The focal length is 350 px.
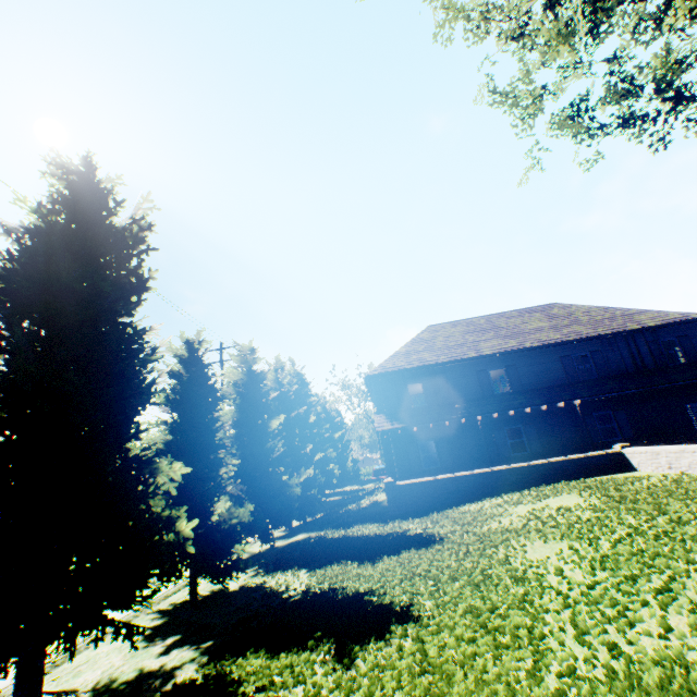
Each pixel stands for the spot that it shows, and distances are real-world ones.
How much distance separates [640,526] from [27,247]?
44.5 ft

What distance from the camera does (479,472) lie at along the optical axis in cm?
1502

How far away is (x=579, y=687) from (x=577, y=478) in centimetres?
1362

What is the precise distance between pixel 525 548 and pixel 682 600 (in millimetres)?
3488

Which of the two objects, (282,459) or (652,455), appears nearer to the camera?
(652,455)

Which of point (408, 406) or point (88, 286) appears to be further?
point (408, 406)

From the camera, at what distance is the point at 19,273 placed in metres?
6.95

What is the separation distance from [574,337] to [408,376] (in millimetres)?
10266

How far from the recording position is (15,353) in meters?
7.17

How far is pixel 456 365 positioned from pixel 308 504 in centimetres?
1295

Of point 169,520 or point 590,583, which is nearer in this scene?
point 590,583

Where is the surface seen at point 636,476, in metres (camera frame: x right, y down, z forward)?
(10.07, 4.47, 12.18)

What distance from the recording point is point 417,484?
49.8 feet

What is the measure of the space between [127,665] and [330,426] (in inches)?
1263

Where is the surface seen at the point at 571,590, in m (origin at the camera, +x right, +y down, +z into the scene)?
(3.30, 3.59, 5.17)

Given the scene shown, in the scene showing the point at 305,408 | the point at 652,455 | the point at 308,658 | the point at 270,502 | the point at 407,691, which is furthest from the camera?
the point at 305,408

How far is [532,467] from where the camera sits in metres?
14.9

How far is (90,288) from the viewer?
25.6 ft

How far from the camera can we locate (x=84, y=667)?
7.83 meters

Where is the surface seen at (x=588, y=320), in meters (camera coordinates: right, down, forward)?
(15.82, -1.83, 22.95)

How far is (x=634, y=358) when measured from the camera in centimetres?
2047

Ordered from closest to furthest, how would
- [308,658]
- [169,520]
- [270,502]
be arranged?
[308,658]
[169,520]
[270,502]

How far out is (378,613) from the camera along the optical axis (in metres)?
6.30
